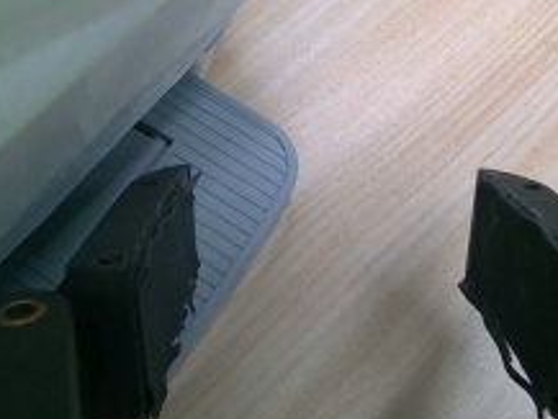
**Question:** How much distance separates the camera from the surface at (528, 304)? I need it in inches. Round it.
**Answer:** 3 in

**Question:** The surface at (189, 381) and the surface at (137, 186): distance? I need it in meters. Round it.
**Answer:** 0.04 m

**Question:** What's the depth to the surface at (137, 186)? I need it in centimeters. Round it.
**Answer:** 9 cm

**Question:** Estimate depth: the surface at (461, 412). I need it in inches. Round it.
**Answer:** 4 in

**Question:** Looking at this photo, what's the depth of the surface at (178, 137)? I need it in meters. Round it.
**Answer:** 0.13 m

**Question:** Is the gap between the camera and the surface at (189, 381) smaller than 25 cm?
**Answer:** yes

